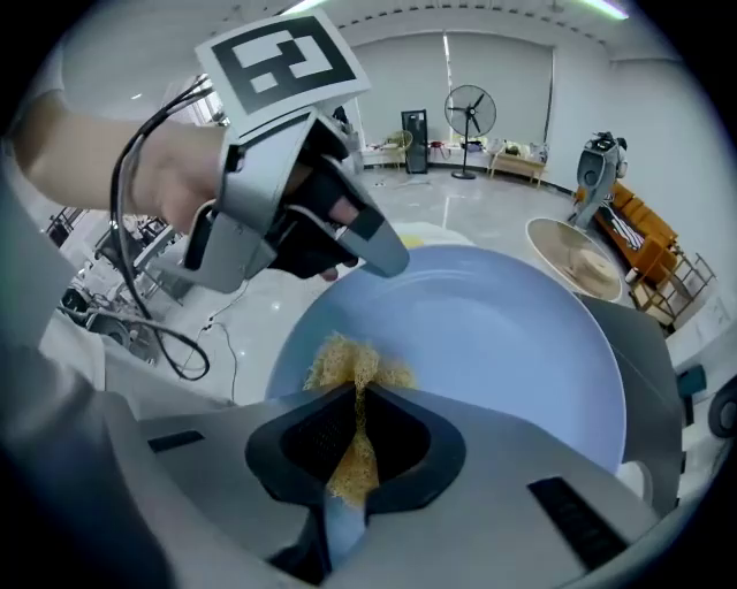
What's the 3D distance the spot at pixel (523, 238) to the spot at pixel (271, 273)?
230 cm
If you measured from the camera, how much farther would the spot at pixel (408, 180) be than the spot at pixel (401, 200)?
40 cm
Quick one: depth of the spot at pixel (258, 388)?
81 cm
Looking at this photo, what's the depth of the spot at pixel (271, 273)?
146 cm
Tell me if the spot at pixel (508, 201) is beyond 300 cm from the camera.
nope
